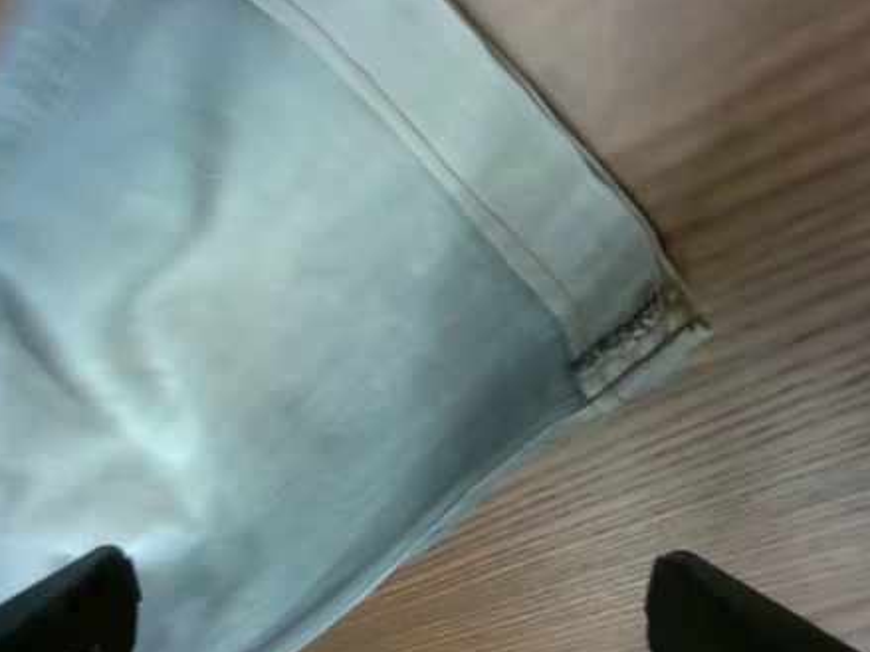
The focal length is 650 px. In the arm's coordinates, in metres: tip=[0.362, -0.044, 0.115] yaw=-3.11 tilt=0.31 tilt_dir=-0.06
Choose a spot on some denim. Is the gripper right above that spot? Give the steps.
Denim: at (284, 280)
Spot straight below the gripper: (510, 316)
Gap right in the picture ≈ -0.079 m
Gap up in the picture ≈ 0.003 m
Picture right, in the arm's axes = (cos(yaw), sin(yaw)) = (cos(-3.11), sin(-3.11)) = (-1.000, -0.032)
Picture up, in the arm's axes = (-sin(yaw), cos(yaw)) = (0.032, -1.000)
Move = gap right × picture right + gap up × picture up = -0.079 × (-1.000, -0.032) + 0.003 × (0.032, -1.000) = (0.079, 0.000) m
New position = tip + move = (0.362, -0.044) + (0.079, 0.000) = (0.441, -0.044) m
Length of the move = √(0.079² + 0.000²) = 0.079 m
Lined up (within 0.02 m)? 0.079 ≥ 0.02, so no
